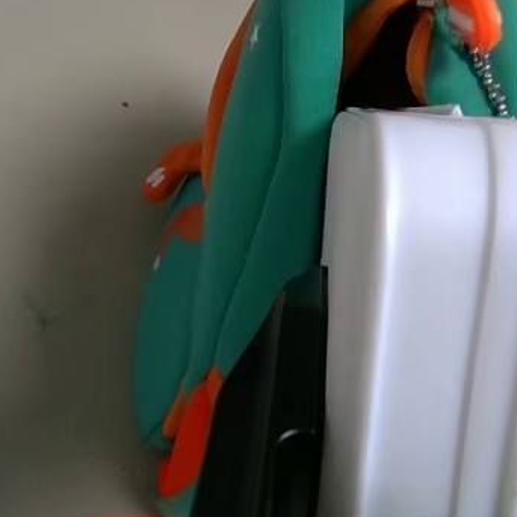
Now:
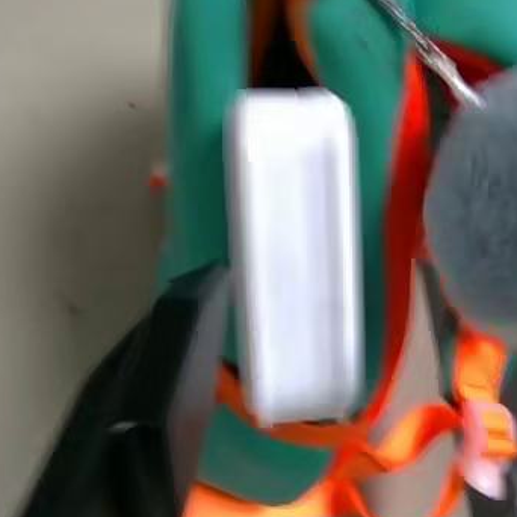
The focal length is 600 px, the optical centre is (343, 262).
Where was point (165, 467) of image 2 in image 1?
on the gripper
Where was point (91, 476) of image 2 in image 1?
on the gripper
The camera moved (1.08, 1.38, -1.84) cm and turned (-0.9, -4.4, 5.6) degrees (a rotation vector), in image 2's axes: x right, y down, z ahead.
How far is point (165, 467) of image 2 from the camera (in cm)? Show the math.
Same point in image 1: it moves with the camera, so can't triangulate
Estimated depth ≈ 8.2 cm
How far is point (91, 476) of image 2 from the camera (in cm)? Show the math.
Same point in image 1: it moves with the camera, so can't triangulate
Estimated depth ≈ 7.0 cm
